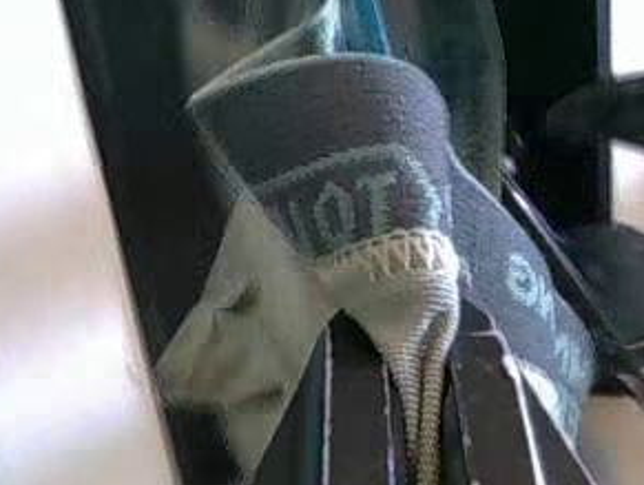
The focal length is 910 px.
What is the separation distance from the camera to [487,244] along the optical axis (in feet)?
0.398

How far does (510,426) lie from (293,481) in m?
0.019

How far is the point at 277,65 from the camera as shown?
0.109 metres

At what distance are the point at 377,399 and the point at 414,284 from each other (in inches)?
0.57

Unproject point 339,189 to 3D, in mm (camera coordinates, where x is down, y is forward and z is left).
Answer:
(-6, 101, -2)

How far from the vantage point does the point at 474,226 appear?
0.393 feet

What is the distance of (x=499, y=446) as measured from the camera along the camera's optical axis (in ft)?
0.250

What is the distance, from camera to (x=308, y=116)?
0.344 ft

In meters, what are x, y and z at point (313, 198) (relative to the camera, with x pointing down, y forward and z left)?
(-0.005, 0.102, 0.001)

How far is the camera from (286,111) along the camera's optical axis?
10.6 centimetres

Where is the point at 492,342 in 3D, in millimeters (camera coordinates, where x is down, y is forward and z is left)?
(9, 85, -16)

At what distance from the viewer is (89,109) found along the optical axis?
107.4 cm

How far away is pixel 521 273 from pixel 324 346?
0.051m

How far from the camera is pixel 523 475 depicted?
74mm

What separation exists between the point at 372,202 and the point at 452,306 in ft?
0.054

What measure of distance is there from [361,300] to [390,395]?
0.042ft

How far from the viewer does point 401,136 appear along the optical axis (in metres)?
0.102
